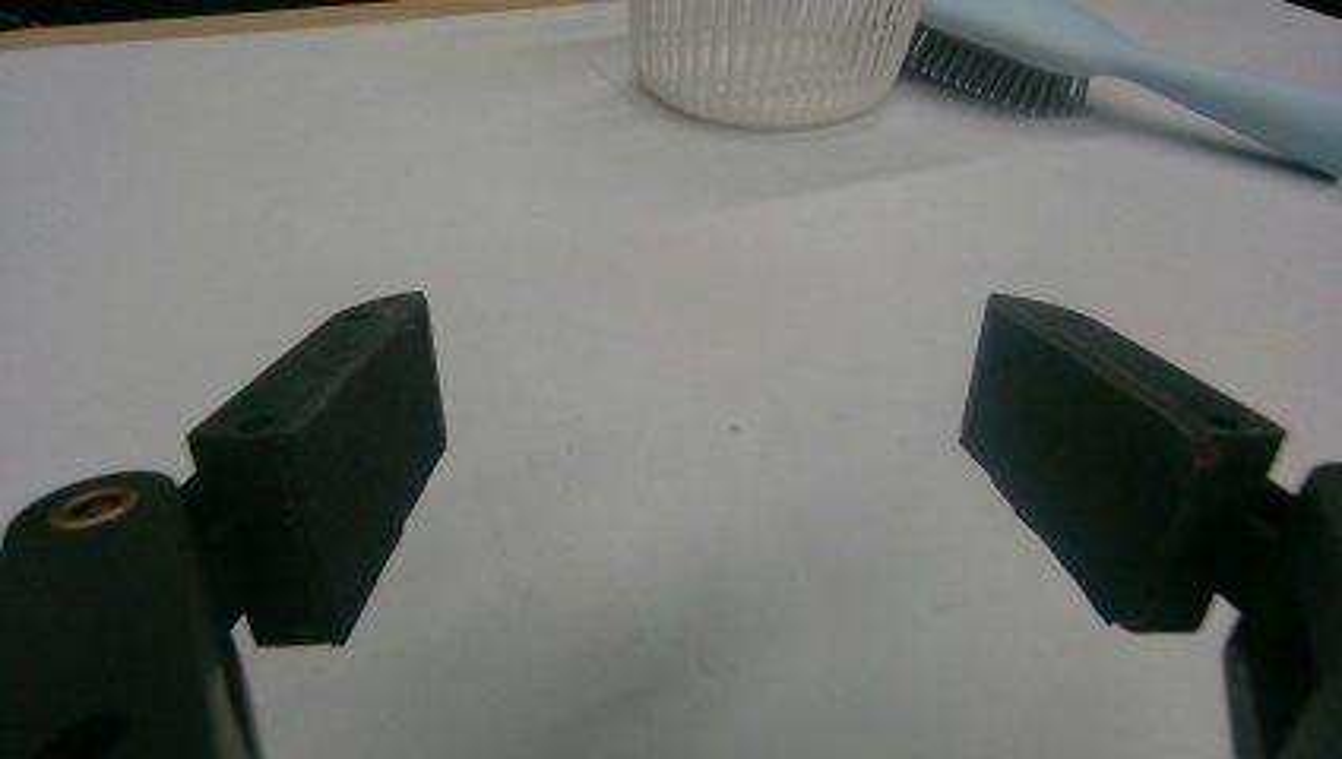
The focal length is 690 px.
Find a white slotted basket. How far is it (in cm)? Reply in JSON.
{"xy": [751, 61], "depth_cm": 27.3}
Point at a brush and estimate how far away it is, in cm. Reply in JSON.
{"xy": [1017, 52], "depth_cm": 31.2}
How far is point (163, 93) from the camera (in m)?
0.282
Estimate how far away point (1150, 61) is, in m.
0.309
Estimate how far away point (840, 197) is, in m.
0.263
